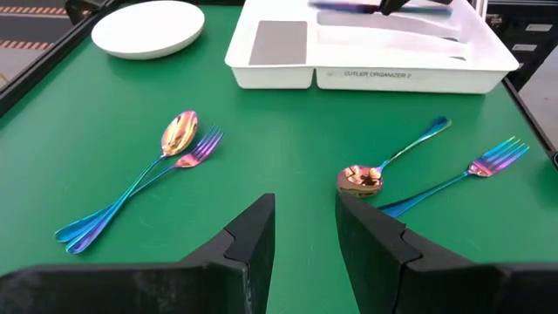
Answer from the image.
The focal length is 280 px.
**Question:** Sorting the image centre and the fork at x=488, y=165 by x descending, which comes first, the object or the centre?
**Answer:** the object

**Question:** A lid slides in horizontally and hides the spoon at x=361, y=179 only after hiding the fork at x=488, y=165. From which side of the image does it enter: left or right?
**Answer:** right

